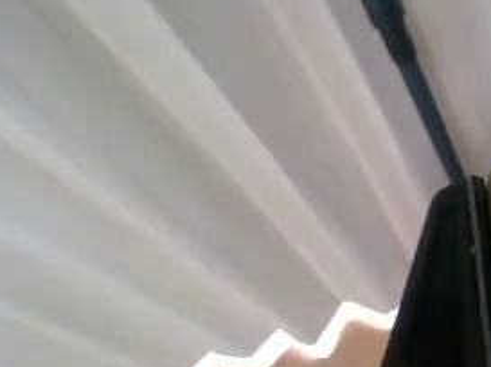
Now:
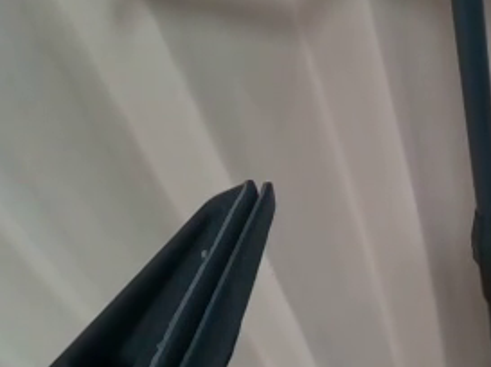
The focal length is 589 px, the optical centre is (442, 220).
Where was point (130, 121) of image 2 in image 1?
out of view
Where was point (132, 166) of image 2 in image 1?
[63, 21]
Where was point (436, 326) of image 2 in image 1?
[387, 126]
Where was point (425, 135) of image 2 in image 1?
out of view
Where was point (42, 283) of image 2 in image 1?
[30, 157]
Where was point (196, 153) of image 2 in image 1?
out of view
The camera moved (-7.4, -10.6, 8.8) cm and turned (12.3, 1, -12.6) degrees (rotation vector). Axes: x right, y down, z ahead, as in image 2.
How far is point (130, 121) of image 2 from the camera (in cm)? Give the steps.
Same point in image 1: out of view, so can't triangulate
Estimated depth ≈ 51.8 cm
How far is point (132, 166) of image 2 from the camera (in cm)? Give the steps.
Same point in image 1: (63, 21)
Lens distortion: too large to triangulate
Estimated depth ≈ 55.4 cm
